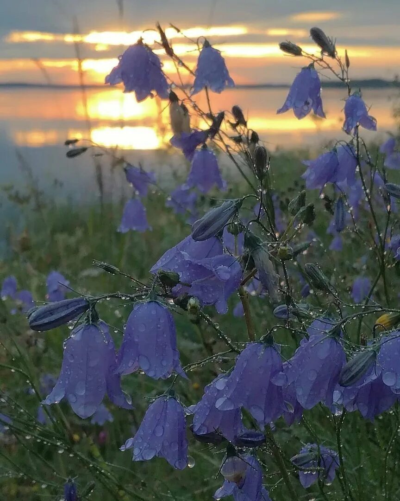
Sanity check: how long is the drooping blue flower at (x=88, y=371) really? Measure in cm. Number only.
2.1
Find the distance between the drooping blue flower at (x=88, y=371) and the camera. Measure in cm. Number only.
19.4
